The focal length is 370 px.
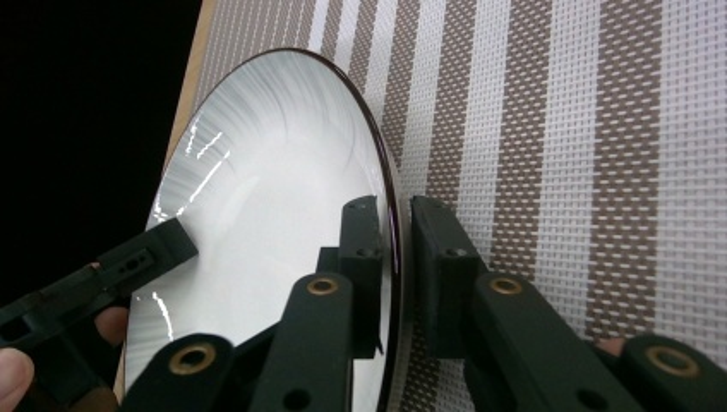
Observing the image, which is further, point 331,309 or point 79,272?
point 79,272

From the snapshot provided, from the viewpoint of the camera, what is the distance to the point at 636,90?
7.9 cm

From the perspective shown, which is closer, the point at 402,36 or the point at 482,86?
the point at 482,86

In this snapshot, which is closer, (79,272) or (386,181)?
(386,181)

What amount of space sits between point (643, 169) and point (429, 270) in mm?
49

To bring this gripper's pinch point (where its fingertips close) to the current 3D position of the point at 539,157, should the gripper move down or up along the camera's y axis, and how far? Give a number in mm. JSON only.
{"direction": "up", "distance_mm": 21}

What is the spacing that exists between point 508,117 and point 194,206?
161mm

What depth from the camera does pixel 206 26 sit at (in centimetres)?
30.0

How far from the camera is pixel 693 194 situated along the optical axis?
2.74 inches

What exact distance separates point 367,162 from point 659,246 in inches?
2.81

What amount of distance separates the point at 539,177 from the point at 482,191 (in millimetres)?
15

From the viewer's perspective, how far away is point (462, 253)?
0.228 feet

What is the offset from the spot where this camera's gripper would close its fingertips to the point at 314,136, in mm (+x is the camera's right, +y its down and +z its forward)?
(-27, -34, 26)

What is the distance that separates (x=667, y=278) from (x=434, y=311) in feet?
0.146

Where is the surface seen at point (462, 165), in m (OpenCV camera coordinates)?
(0.029, -0.012, 0.106)

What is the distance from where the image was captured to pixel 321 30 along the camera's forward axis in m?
0.175

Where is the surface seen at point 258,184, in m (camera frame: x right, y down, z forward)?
(-0.048, -0.010, 0.171)

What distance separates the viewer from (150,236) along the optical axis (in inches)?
7.12

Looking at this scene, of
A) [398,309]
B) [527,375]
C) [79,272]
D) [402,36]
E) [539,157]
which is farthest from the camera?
[79,272]

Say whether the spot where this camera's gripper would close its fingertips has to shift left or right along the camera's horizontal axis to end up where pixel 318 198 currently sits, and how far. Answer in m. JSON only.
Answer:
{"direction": "left", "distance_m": 0.025}

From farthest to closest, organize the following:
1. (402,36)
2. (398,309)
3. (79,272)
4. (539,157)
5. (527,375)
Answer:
(79,272) → (402,36) → (539,157) → (398,309) → (527,375)

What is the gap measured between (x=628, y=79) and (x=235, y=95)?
141mm

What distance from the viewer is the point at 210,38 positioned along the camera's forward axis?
0.944 ft

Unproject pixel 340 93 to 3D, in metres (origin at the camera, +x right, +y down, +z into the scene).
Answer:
(-0.006, -0.033, 0.107)

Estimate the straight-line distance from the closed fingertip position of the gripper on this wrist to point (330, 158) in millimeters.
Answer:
37

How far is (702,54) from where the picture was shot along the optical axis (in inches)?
2.87

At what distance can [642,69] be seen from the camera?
79 mm
